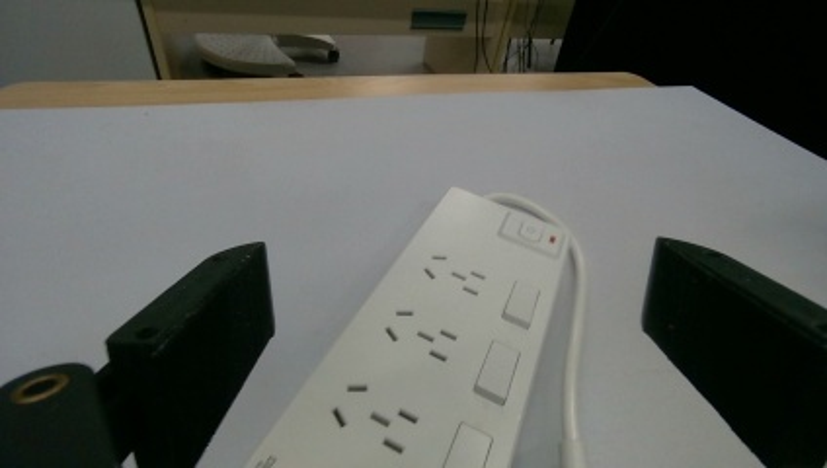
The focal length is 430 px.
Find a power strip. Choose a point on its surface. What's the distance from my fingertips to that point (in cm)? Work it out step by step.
Where the fingertips would meet: pixel (449, 262), depth ≈ 11.4 cm
Power strip: pixel (430, 359), depth ≈ 18.7 cm
Forward = object depth - fingertip depth = 18.7 - 11.4 = 7.3 cm
Right of the fingertips ≈ -0.2 cm
Down from the fingertips ≈ 4.8 cm
Straight-line distance = √(forward² + right² + down²) = √(7.3² + (-0.2)² + 4.8²) = 8.7 cm
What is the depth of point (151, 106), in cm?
35.8
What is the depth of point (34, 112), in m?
0.327
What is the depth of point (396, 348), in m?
0.189
